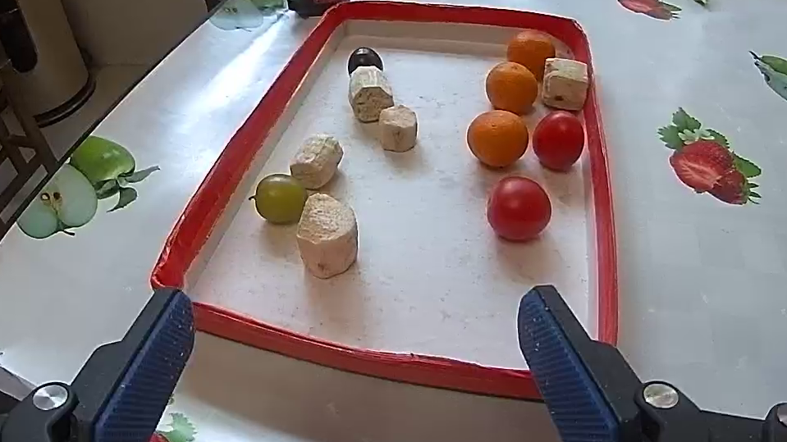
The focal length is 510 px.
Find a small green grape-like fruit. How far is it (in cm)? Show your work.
Pixel: (277, 198)
Edges: (271, 222), (287, 175)
Span in the image = √((287 − 271)² + (222 − 175)²) = 50 px
Physical span ≈ 2.6 cm
Depth = focal length × physical span ÷ span in the image = 510 × 2.6 ÷ 50 = 26.5 cm
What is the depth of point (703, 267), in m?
0.218
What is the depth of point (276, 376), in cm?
20.5
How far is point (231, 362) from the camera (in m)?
0.210
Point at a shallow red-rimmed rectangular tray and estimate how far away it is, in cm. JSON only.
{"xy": [195, 235], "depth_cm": 24.9}
